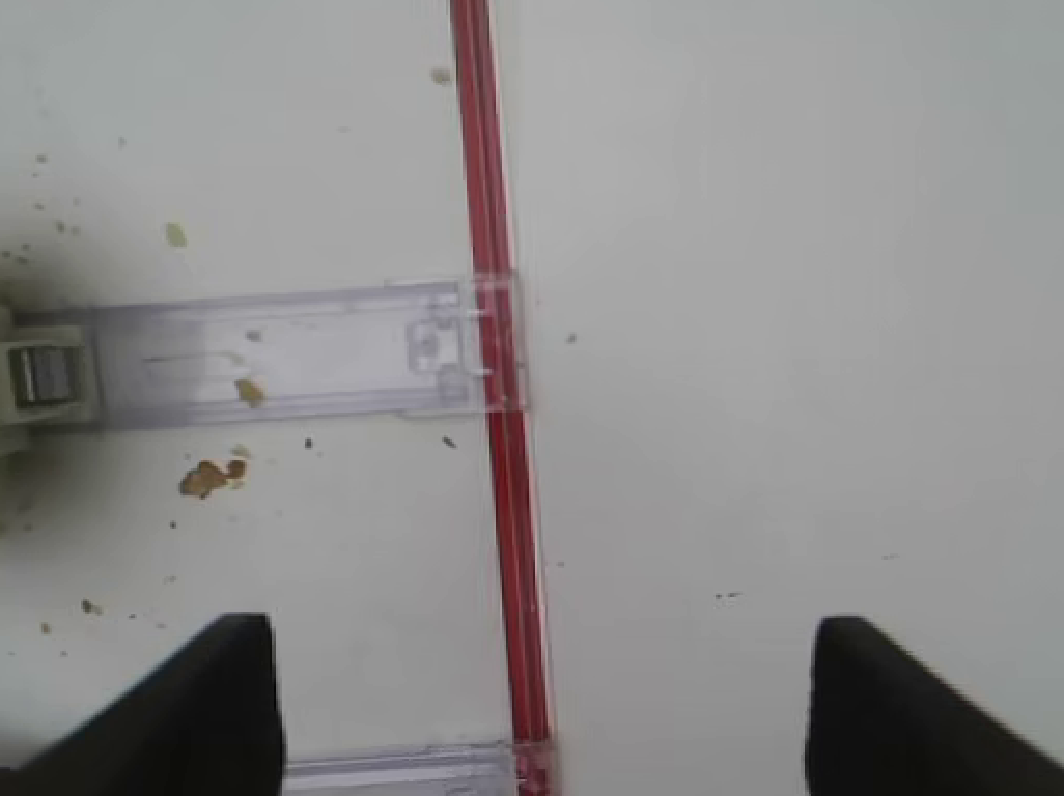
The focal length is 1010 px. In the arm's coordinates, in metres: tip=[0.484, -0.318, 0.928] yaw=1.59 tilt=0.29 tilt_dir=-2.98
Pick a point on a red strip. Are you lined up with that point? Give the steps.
Red strip: at (496, 363)
Where the gripper would land: (566, 480)
Error right in the image ≈ -0.019 m
Error up in the image ≈ 0.032 m
Image right, in the arm's axes = (cos(yaw), sin(yaw)) = (cos(1.59), sin(1.59)) = (-0.019, 1.000)
Image up, in the arm's axes = (-sin(yaw), cos(yaw)) = (-1.000, -0.019)
Move = error right · image right + error up · image up = -0.019 · (-0.019, 1.000) + 0.032 · (-1.000, -0.019) = (-0.032, -0.020) m
Goal = tip + move = (0.484, -0.318) + (-0.032, -0.020) = (0.452, -0.338) m
Length of the move = √((-0.032)² + (-0.020)²) = 0.038 m
Lined up (within 0.02 m)? 0.038 ≥ 0.02, so no
